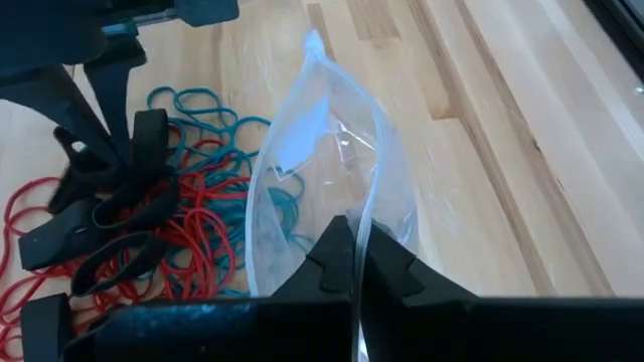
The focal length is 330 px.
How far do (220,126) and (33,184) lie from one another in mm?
144

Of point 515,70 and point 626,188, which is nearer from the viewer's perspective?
point 626,188

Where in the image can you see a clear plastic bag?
(322, 151)

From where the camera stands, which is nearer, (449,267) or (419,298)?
(419,298)

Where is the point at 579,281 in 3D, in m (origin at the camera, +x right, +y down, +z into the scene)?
(0.192, 0.075, 0.239)

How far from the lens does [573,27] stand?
0.350m

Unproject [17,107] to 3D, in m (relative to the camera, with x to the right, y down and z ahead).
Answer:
(-0.252, -0.061, 0.269)

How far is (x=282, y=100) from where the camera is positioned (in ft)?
0.948

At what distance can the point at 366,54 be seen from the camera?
317 mm

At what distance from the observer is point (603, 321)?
3.6 cm

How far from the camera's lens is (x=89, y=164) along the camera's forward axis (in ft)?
0.710

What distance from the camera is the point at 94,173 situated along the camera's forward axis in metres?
0.213

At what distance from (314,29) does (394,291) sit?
31.3cm

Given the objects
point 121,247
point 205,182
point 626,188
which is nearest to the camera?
point 121,247

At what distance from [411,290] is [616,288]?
0.901ft

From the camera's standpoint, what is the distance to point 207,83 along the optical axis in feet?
0.955

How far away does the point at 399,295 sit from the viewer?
0.199 feet
